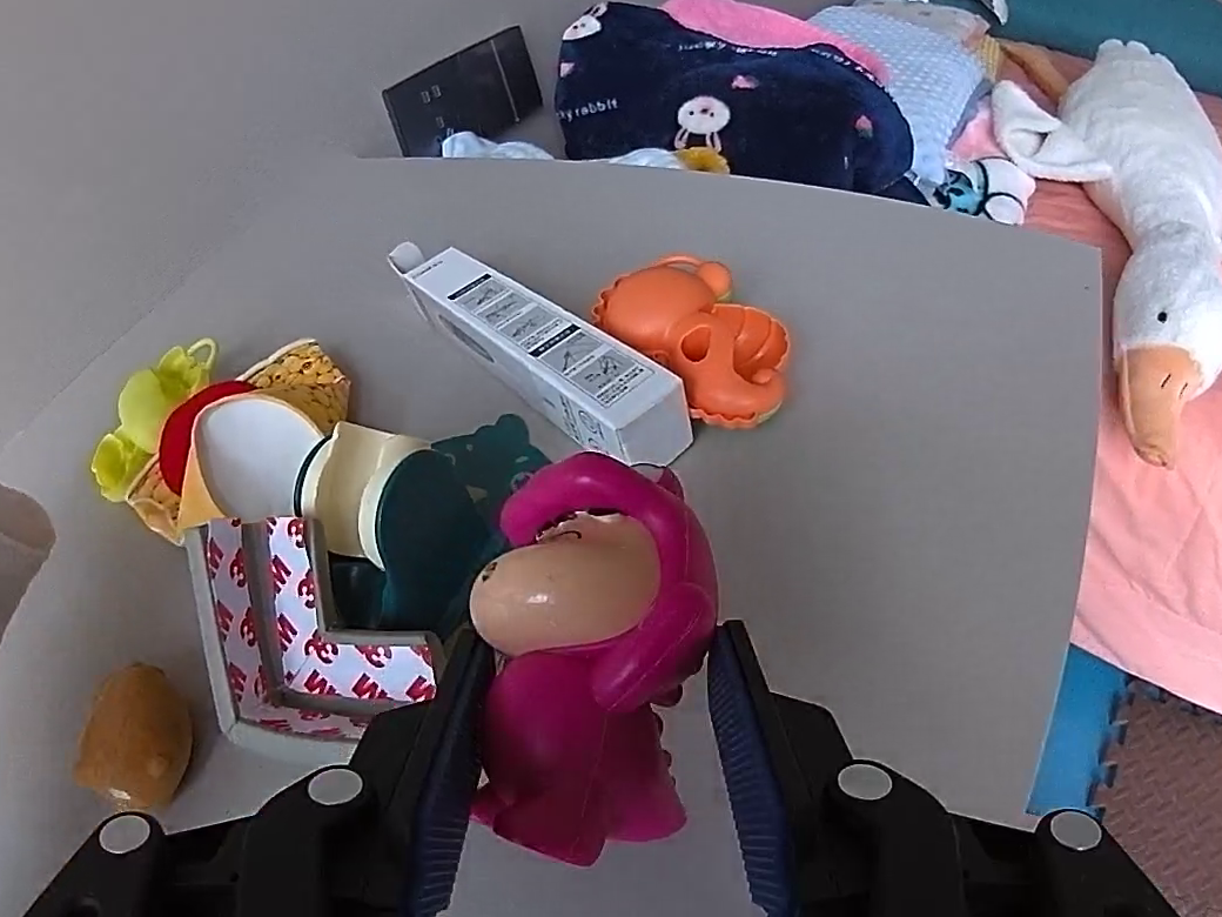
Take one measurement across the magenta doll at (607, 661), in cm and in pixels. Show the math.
Real size ~ 3.0 cm
Edge pixels: (490, 644), (689, 674)
Size in pixels = sqrt((689 - 490)**2 + (674 - 644)**2) = 201 px
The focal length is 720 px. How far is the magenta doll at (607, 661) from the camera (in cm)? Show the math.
Distance from the camera = focal length * real size / size in pixels = 720 * 3.0 / 201 = 10.7 cm
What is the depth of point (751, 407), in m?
0.211
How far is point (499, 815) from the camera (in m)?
0.098
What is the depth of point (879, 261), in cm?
27.4
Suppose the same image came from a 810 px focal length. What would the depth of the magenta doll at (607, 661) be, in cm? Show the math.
Distance from the camera = focal length * real size / size in pixels = 810 * 3.0 / 201 = 12.1 cm
